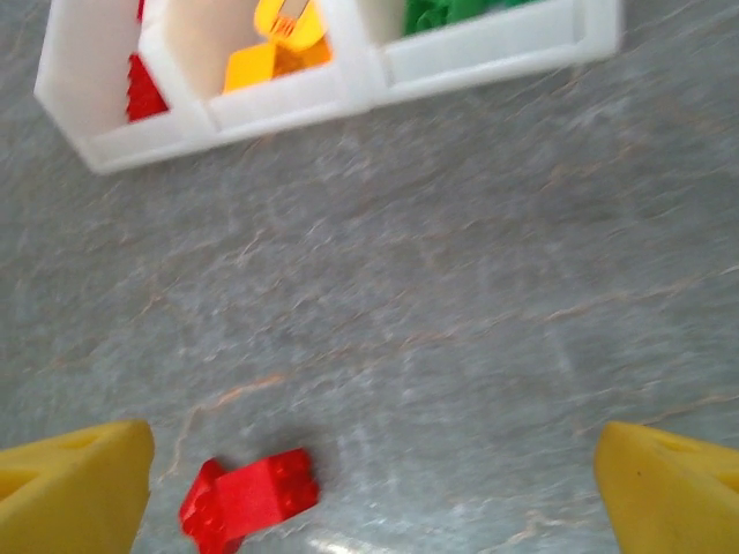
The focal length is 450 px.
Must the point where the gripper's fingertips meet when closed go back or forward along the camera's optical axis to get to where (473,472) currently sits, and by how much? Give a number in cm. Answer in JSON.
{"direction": "forward", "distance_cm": 12.1}

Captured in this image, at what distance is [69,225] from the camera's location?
1.330ft

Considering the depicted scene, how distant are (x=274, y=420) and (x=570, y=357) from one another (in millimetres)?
171

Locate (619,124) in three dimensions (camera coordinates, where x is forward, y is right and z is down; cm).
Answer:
(21.4, 11.7, -7.1)

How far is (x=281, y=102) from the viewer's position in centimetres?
26.1

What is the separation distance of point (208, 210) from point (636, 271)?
0.899ft

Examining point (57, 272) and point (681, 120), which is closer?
point (681, 120)

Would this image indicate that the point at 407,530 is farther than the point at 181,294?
No

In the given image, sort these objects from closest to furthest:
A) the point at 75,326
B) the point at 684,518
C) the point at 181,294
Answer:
the point at 684,518 → the point at 181,294 → the point at 75,326

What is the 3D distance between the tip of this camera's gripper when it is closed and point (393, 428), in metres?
0.151

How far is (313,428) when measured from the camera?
0.846ft

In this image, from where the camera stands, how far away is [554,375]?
0.678 ft

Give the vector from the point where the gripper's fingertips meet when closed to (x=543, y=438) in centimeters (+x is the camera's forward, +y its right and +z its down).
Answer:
(11.1, 7.6, 4.0)

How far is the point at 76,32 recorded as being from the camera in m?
0.334

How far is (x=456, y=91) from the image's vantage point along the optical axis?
0.255m

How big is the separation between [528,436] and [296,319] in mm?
145

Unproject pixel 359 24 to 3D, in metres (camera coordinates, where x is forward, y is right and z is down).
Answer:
(0.217, -0.007, -0.120)

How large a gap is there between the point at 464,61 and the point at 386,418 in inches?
7.24

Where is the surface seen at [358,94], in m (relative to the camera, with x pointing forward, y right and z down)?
(0.241, -0.008, -0.096)

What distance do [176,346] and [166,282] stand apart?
1.98 inches

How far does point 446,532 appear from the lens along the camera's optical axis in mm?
215

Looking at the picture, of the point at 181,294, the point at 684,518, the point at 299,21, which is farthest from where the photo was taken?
the point at 181,294

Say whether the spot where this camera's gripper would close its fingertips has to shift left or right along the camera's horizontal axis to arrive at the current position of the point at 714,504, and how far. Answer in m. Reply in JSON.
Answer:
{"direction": "right", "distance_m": 0.047}

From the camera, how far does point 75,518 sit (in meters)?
0.071

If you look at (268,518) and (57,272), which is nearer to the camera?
(268,518)

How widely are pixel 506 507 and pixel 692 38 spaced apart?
23.2cm

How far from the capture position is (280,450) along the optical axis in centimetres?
26.5
